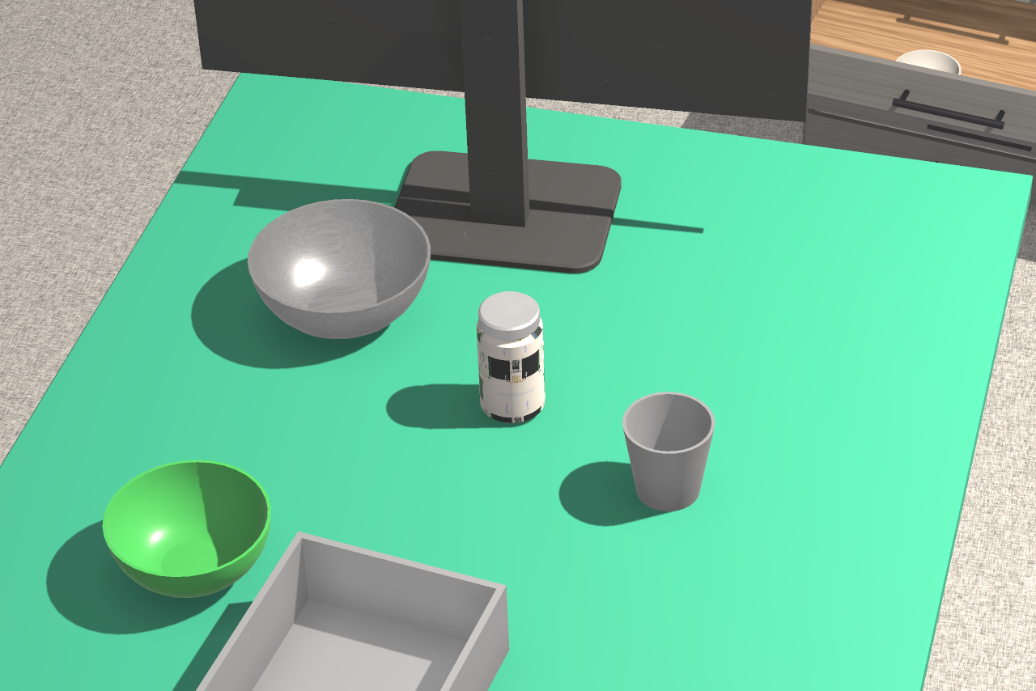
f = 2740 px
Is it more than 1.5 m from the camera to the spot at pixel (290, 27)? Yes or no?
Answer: yes
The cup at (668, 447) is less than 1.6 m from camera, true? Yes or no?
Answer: no
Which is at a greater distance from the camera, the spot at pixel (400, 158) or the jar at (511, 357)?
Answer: the spot at pixel (400, 158)
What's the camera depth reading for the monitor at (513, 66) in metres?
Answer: roughly 2.61 m
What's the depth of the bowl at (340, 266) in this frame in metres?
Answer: roughly 2.69 m
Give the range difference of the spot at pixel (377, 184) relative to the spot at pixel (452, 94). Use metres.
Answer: roughly -1.56 m
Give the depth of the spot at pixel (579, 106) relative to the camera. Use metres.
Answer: roughly 4.34 m
